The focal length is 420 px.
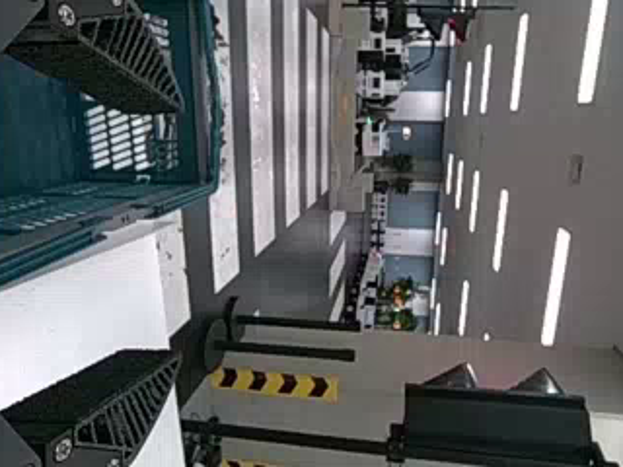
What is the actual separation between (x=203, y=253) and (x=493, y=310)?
17.006 feet

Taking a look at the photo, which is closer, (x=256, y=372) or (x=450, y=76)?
(x=256, y=372)

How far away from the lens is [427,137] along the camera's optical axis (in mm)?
11145

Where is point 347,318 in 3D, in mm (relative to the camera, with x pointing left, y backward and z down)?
(-785, -9017, 1813)

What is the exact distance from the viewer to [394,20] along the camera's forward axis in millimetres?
8831

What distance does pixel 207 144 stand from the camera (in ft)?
1.467

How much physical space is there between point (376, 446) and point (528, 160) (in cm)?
447.8

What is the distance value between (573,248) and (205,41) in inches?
159.67

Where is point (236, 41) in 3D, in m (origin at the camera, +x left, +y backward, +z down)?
(0.482, -2.763, -1.248)

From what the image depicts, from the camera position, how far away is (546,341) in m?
4.075

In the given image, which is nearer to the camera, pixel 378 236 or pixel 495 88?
pixel 495 88

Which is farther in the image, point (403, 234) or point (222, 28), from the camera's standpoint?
point (403, 234)

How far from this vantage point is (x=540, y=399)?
63.86 inches

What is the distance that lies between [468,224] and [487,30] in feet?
12.369

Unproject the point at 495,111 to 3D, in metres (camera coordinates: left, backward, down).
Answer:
(-3.099, -6.885, -2.051)

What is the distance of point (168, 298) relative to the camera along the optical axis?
6.988 ft

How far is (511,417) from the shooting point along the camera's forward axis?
5.334 ft

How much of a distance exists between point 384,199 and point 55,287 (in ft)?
37.475

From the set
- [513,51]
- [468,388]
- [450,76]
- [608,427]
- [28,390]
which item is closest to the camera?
[28,390]

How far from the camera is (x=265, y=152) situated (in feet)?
11.396

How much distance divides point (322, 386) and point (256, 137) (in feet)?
6.121

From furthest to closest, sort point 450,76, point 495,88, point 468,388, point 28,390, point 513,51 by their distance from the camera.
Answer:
point 450,76, point 495,88, point 513,51, point 468,388, point 28,390

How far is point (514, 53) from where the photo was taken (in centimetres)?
582.5
